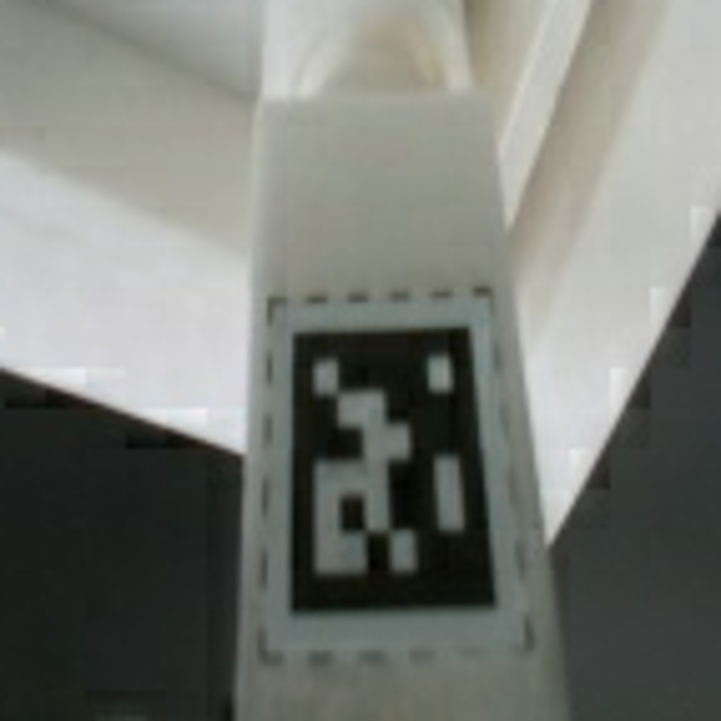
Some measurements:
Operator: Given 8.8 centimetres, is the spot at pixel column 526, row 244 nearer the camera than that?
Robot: no
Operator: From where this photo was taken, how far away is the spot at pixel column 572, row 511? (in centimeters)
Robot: ~20.4 centimetres
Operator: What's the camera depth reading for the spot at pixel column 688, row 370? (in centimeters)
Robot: ~18.7 centimetres
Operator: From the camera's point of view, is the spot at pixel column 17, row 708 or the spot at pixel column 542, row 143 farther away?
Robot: the spot at pixel column 17, row 708
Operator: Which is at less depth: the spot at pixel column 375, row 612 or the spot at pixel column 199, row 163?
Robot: the spot at pixel column 375, row 612
